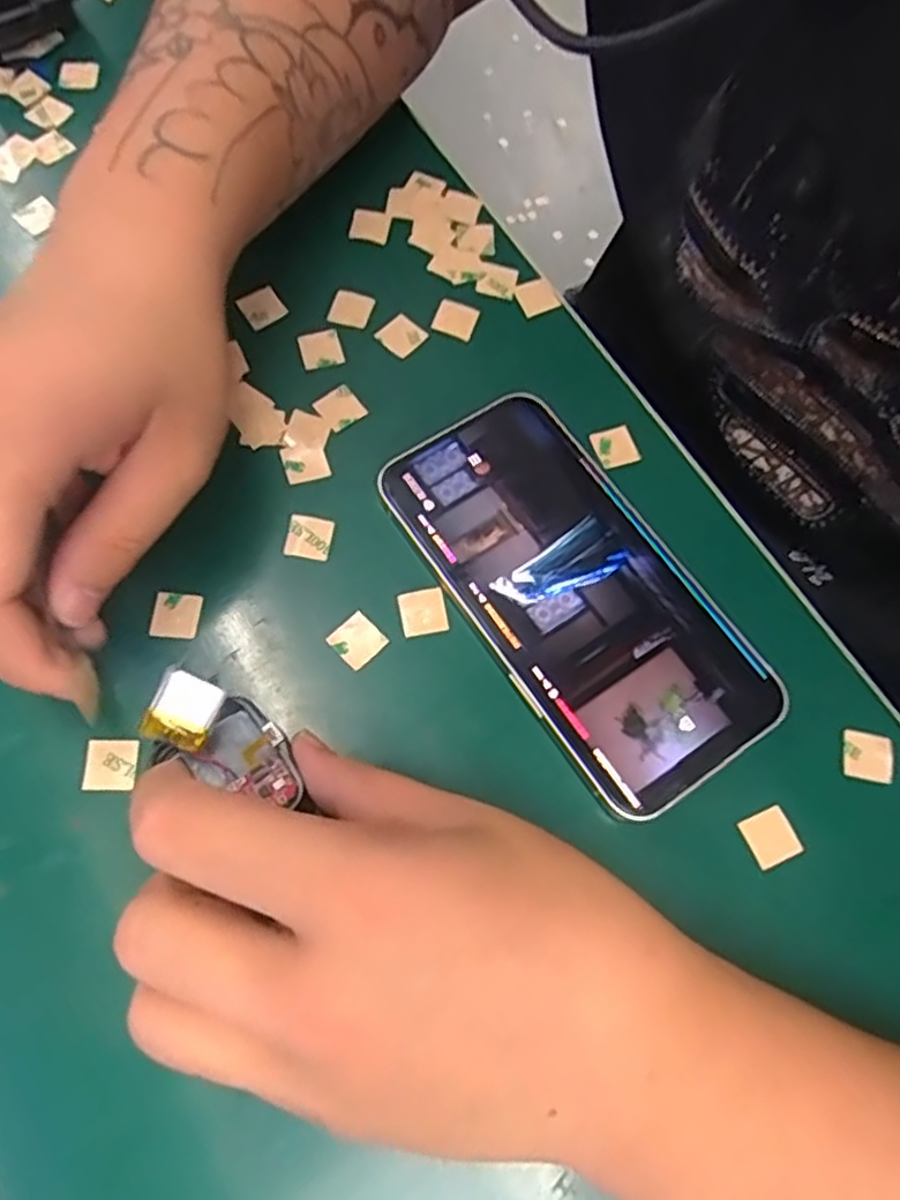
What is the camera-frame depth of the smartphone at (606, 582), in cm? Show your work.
Opposite edges: (450, 428), (715, 770)
True size across the line of sight: about 14.7 cm
Size in pixels = sqrt((715 - 450)^2 + (770 - 428)^2) = 433 px
Focal length: about 750 px
Depth = focal length * true size / size in pixels = 750 * 14.7 / 433 = 25.5 cm
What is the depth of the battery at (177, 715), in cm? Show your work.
Opposite edges: (198, 677), (165, 744)
True size across the line of sight: about 2.2 cm
Size in pixels = sqrt((198 - 165)^2 + (744 - 677)^2) = 75 px
Depth = focal length * true size / size in pixels = 750 * 2.2 / 75 = 22.0 cm
